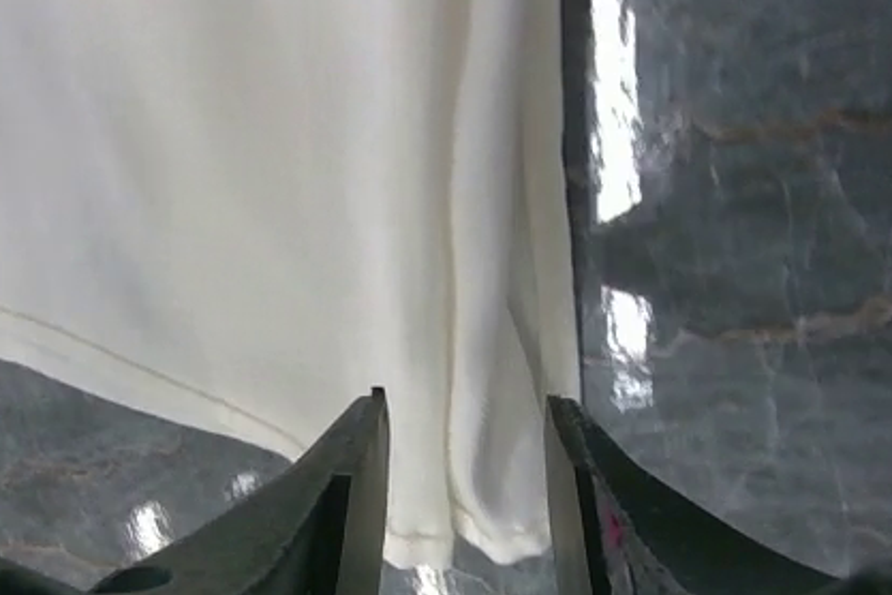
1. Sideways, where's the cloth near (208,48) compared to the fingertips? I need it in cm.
6.4 centimeters left or so.
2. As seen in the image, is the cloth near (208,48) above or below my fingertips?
The cloth near (208,48) appears above the fingertips in the image.
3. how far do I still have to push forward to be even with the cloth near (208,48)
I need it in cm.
10.0 centimeters or so.
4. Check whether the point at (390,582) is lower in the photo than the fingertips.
Yes.
